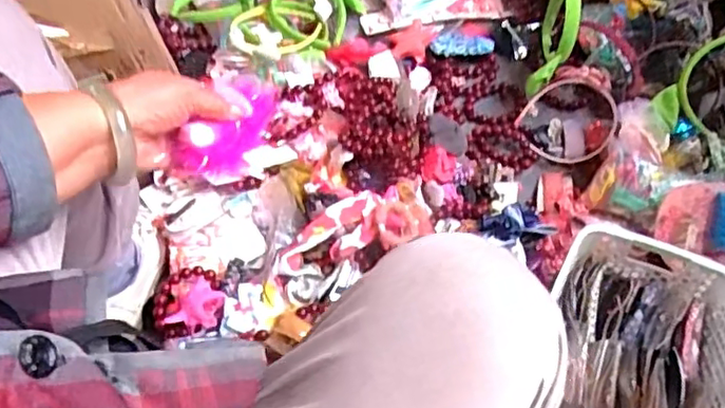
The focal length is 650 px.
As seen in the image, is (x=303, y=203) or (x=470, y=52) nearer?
(x=303, y=203)

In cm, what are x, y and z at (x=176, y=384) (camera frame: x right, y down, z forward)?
(-9.6, 9.4, 33.7)

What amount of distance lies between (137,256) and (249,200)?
15.3cm

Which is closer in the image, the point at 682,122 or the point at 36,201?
the point at 36,201

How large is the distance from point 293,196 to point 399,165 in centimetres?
15.0

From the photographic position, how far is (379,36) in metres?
1.046

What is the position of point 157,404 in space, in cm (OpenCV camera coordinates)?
(-10.3, 10.1, 32.7)

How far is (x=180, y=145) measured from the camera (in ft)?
1.704

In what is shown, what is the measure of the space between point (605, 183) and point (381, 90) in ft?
1.053

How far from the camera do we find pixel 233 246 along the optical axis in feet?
2.730

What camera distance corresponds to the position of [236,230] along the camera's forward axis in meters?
0.838

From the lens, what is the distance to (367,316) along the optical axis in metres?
0.343

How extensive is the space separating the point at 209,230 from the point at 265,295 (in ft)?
0.385

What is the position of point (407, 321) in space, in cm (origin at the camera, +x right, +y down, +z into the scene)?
(2.3, 6.0, 32.8)

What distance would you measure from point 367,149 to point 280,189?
135mm

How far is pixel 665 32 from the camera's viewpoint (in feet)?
2.889

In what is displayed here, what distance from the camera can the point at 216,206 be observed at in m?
0.847

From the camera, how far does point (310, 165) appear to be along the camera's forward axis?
0.875m

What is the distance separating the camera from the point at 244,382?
0.348 m

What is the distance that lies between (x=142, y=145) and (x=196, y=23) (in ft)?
2.023

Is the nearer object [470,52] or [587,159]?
[587,159]

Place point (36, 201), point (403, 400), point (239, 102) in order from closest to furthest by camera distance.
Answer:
1. point (403, 400)
2. point (36, 201)
3. point (239, 102)

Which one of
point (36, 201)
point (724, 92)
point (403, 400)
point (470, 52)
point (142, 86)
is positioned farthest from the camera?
point (470, 52)
